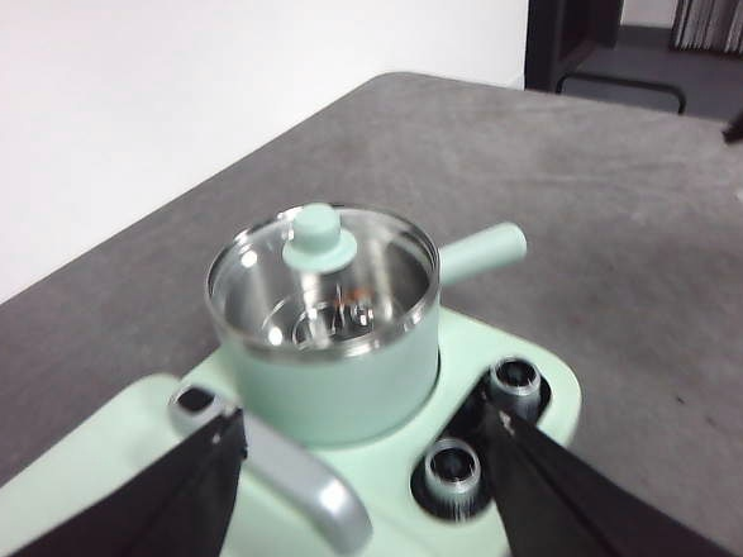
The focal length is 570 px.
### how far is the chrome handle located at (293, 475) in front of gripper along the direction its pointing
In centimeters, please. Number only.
13.5

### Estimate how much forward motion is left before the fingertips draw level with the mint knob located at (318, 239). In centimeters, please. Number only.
24.4

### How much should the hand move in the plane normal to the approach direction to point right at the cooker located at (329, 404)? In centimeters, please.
left: 2.2 and down: 12.4

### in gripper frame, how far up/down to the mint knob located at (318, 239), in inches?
down: 1.2

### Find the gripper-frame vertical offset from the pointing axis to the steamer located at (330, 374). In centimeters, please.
down: 9.8

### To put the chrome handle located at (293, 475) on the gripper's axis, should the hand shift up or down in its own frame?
down

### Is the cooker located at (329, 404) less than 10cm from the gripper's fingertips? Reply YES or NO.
NO

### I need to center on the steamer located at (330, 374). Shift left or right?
left

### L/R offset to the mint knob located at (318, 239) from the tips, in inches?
left: 1.2

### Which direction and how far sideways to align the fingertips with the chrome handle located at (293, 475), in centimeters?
left: 3.7

